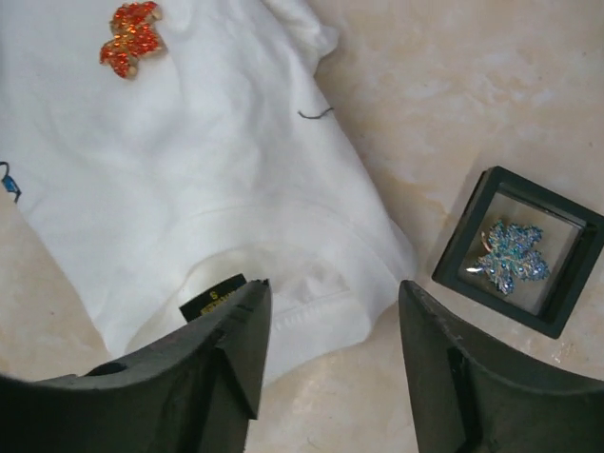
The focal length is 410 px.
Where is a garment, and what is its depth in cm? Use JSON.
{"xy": [189, 187], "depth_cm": 22.9}
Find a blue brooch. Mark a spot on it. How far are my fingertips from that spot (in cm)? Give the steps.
Where the fingertips would meet: at (331, 288), depth: about 14.9 cm
Blue brooch: at (512, 259), depth: about 22.2 cm
Ahead = object depth - fingertip depth = 22.2 - 14.9 = 7.3 cm
Right of the fingertips: about 9.6 cm
Down from the fingertips: about -0.5 cm
Total distance = sqrt(ahead^2 + right^2 + down^2) = sqrt(7.3^2 + 9.6^2 + (-0.5)^2) = 12.1 cm
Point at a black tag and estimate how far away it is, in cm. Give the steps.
Location: (192, 306)
Edges: (184, 315), (245, 280)
Apparent size = sqrt((245 - 184)^2 + (315 - 280)^2) = 70 px
True size: about 3.8 cm
Distance = focal length * true size / apparent size = 410 * 3.8 / 70 = 22.3 cm
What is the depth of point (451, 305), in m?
0.241
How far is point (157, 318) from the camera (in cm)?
25.0
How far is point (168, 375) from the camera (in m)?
0.068
